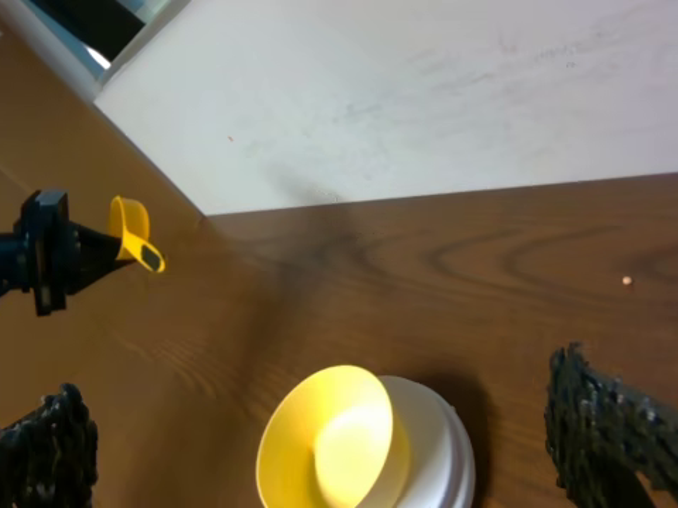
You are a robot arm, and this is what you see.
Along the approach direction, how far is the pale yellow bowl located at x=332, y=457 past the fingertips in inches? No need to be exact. 8 inches.
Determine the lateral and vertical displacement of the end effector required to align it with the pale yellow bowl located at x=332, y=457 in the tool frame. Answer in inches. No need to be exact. It's 1 inch right and 9 inches down in the gripper's frame.
